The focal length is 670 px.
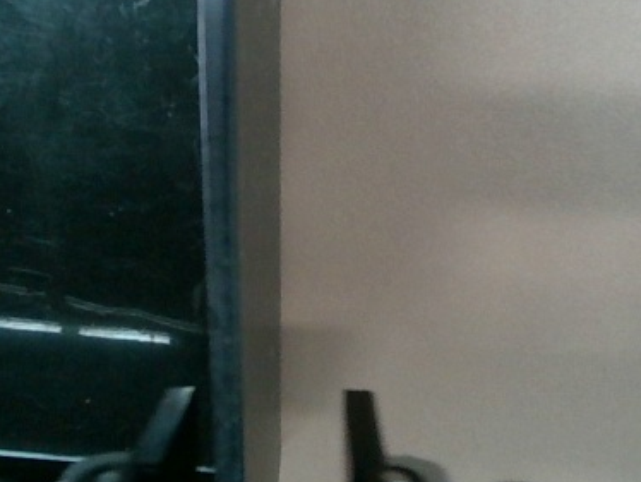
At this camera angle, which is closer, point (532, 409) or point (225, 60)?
point (225, 60)

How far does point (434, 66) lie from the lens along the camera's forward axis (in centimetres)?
17.0

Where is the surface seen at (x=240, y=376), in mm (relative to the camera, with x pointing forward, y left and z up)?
(106, 13, -21)

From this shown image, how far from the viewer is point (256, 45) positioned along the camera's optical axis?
0.110m

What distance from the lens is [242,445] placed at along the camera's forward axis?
0.109 m

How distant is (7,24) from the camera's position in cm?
16.2

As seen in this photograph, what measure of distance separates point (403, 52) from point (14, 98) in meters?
0.102

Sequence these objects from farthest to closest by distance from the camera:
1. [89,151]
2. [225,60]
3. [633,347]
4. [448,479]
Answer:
[448,479]
[633,347]
[89,151]
[225,60]

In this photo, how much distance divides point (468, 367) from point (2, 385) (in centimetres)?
13.9

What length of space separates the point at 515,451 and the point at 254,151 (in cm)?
14.5

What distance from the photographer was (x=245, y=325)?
10.8cm

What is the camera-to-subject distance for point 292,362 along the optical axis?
0.675 feet

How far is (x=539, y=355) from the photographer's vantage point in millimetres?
199

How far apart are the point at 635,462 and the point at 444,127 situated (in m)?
0.123

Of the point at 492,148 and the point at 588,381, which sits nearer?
the point at 492,148

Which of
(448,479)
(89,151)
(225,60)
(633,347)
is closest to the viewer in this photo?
(225,60)

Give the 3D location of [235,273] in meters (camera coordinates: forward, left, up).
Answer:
(0.098, 0.012, -0.005)

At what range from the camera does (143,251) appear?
183 mm

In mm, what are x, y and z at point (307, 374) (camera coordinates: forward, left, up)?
(207, 4, -41)

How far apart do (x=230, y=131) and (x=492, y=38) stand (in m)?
0.103

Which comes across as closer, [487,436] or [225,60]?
[225,60]

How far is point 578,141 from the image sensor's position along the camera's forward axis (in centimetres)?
17.5
